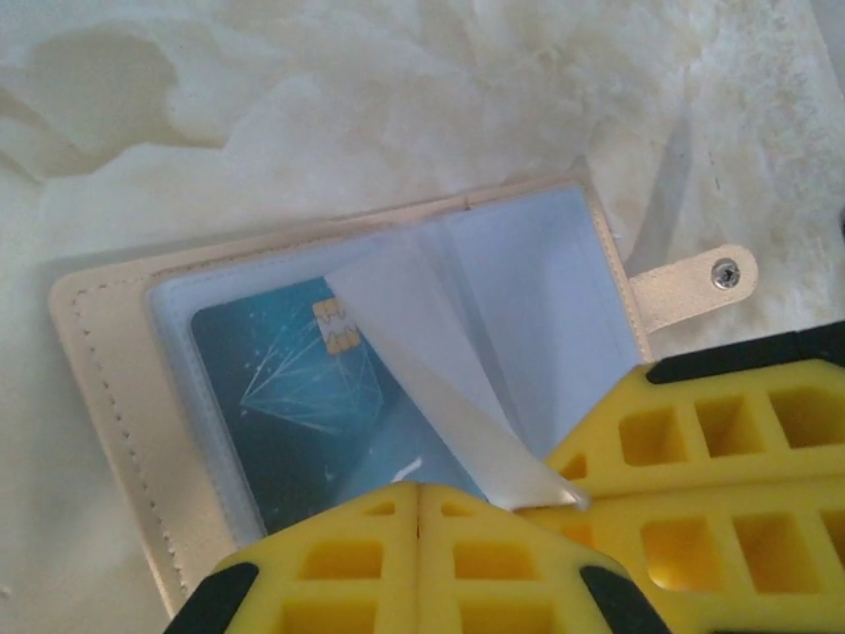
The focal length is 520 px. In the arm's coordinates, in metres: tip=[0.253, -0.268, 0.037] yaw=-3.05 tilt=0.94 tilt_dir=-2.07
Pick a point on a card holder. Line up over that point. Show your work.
Card holder: at (182, 481)
Spot straight below the gripper: (352, 504)
Gap right in the picture ≈ -0.035 m
Gap up in the picture ≈ 0.004 m
Picture right, in the arm's axes = (cos(yaw), sin(yaw)) = (cos(-3.05), sin(-3.05)) = (-0.996, -0.091)
Picture up, in the arm's axes = (-sin(yaw), cos(yaw)) = (0.091, -0.996)
Move = gap right · picture right + gap up · picture up = -0.035 · (-0.996, -0.091) + 0.004 · (0.091, -0.996) = (0.035, -0.001) m
Target = tip + move = (0.253, -0.268) + (0.035, -0.001) = (0.288, -0.269) m
Distance to move = √(0.035² + (-0.001)²) = 0.035 m
Lined up before the move (within 0.02 m)? 0.035 ≥ 0.02, so no
